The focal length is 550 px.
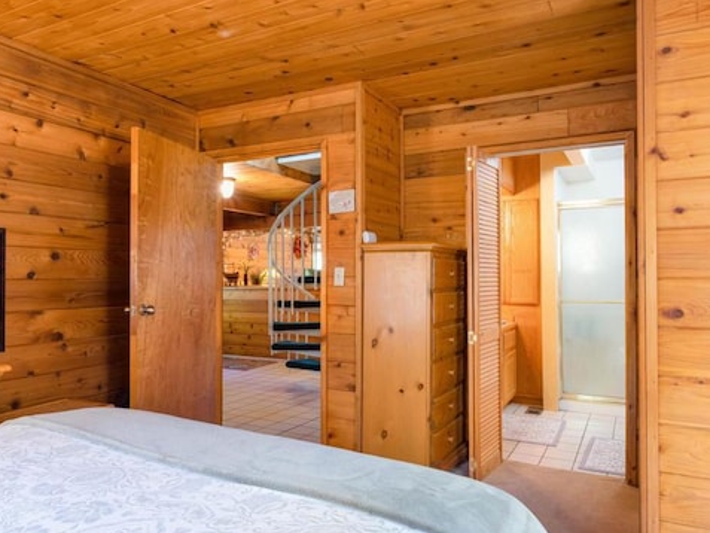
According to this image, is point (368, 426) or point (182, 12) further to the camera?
point (368, 426)

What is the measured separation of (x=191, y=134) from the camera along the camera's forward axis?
12.4 ft

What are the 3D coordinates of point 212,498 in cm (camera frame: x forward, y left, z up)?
(102, 27, -44)

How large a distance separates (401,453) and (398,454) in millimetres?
22

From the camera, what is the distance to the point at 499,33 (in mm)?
2653

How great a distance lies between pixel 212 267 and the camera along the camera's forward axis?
3.53 metres

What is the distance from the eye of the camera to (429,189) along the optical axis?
3.69m

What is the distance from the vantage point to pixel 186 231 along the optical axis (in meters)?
3.31

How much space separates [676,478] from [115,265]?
290cm

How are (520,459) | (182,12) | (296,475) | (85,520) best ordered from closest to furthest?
(85,520), (296,475), (182,12), (520,459)

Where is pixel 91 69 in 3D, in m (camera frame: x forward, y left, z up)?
(3.00, 1.47, 1.10)

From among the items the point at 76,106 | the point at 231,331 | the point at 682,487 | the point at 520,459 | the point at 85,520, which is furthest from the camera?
the point at 231,331

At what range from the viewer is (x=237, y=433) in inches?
55.8

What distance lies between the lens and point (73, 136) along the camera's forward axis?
9.59 ft

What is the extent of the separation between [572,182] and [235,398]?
3.96 m

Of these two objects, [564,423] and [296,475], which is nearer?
[296,475]

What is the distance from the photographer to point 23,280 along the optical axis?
2.66 meters

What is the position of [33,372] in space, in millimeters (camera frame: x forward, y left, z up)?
(2690, 1620, -536)

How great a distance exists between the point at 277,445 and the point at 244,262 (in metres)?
8.12

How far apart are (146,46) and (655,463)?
2875mm

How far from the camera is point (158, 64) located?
2.97m

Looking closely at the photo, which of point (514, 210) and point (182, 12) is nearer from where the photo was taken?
point (182, 12)

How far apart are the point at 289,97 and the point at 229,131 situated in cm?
51
